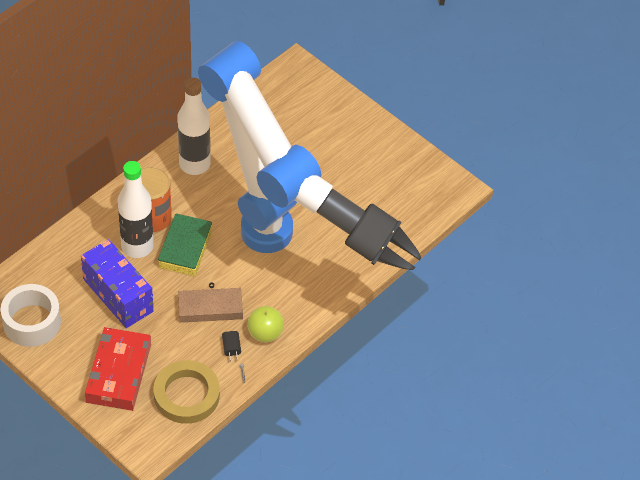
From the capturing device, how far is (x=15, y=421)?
4.209 m

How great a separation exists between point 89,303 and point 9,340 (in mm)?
160

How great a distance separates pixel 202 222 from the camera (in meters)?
3.486

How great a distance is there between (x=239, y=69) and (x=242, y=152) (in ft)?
0.587

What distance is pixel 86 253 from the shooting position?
3.376m

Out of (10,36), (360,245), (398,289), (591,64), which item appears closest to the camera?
(360,245)

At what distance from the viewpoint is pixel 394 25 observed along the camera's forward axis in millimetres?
4960

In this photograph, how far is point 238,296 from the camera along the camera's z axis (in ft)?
11.151

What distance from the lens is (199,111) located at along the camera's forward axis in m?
3.461

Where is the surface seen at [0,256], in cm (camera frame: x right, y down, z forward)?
(-69.3, 3.6, 408.1)

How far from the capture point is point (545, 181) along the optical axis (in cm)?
467.0

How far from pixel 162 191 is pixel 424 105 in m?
1.506

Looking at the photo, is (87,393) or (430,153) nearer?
(87,393)

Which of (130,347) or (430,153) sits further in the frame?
(430,153)

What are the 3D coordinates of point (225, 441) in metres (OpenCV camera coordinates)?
(-0.211, 0.450, 4.199)

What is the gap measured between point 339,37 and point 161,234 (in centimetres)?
155.6

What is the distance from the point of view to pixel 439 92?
15.843 ft
